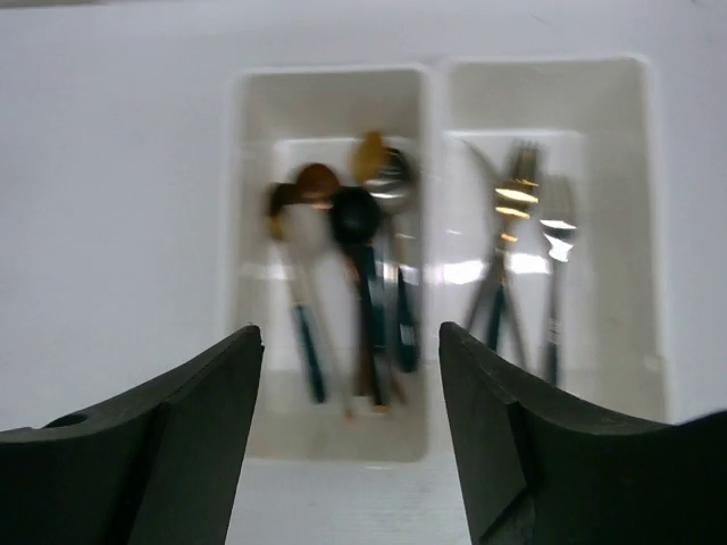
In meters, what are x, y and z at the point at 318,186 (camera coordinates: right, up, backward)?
(-0.038, 0.072, -0.362)

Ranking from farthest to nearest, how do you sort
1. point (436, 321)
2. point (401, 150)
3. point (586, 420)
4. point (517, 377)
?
point (401, 150) > point (436, 321) > point (517, 377) > point (586, 420)

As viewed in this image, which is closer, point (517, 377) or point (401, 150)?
point (517, 377)

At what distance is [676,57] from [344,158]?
30.3cm

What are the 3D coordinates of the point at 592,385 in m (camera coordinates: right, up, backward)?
(0.180, -0.087, -0.354)

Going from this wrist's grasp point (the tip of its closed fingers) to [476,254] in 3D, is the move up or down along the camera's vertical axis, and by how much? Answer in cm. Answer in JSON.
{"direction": "up", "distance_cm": 3.6}

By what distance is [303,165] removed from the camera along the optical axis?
36.7cm

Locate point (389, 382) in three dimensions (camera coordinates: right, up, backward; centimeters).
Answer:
(1.9, -8.5, -35.9)

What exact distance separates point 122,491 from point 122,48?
19.06 inches

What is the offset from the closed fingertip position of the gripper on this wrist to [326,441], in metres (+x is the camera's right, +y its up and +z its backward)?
(-0.023, -0.102, -0.178)

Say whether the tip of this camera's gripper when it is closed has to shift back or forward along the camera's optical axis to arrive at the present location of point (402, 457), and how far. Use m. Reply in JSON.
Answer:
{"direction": "forward", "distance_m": 0.139}

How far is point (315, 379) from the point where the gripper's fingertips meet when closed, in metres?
0.224

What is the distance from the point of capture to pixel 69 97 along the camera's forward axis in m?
0.426

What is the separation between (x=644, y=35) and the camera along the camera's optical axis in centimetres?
39.2

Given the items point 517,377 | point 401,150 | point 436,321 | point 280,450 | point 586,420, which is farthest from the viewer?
point 401,150

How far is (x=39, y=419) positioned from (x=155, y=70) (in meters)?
0.335

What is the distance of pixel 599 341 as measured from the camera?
352mm

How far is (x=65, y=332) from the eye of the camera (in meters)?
0.399

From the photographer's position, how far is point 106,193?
412 millimetres

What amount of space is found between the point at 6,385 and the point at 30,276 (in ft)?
0.325

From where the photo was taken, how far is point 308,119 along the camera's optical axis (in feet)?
1.209

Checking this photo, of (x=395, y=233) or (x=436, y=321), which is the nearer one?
(x=436, y=321)

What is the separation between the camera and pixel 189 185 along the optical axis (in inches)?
16.01

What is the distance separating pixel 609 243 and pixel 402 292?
162 millimetres

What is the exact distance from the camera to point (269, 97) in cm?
33.6

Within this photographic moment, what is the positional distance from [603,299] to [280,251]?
0.264 meters

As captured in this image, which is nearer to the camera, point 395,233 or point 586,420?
point 586,420
